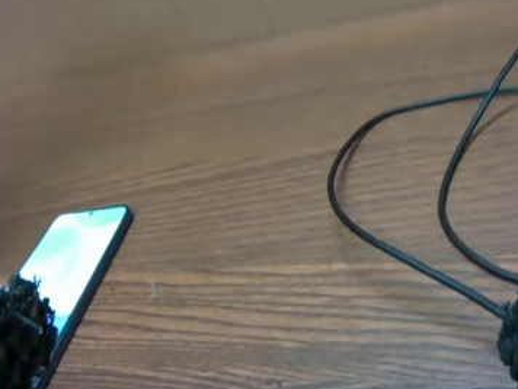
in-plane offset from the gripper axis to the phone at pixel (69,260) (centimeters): 16.4 left / 16.0 down
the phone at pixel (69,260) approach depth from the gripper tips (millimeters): 208
